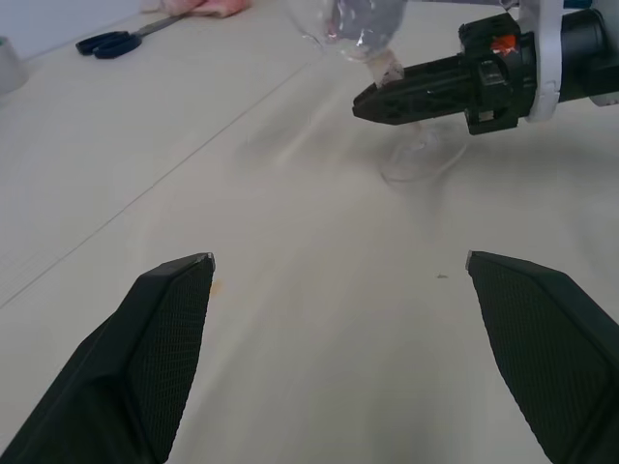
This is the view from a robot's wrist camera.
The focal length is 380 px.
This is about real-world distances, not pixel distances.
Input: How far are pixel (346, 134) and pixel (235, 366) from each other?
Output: 0.207 meters
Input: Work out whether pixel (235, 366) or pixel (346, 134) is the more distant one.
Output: pixel (346, 134)
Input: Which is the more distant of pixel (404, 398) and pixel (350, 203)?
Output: pixel (350, 203)
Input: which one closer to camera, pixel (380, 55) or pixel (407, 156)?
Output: pixel (380, 55)
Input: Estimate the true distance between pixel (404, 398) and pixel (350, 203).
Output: 0.127 meters
